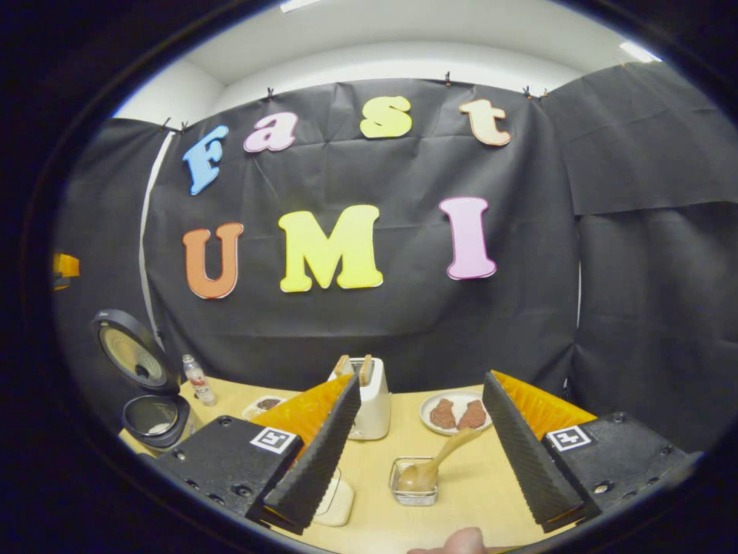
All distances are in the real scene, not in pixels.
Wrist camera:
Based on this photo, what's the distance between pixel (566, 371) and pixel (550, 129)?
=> ~1.282 m.
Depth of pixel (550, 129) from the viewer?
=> ~0.708 m.
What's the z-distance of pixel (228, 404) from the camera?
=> ~0.620 m.
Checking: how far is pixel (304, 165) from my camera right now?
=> ~0.817 m.
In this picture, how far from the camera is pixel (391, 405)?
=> ~0.614 m.
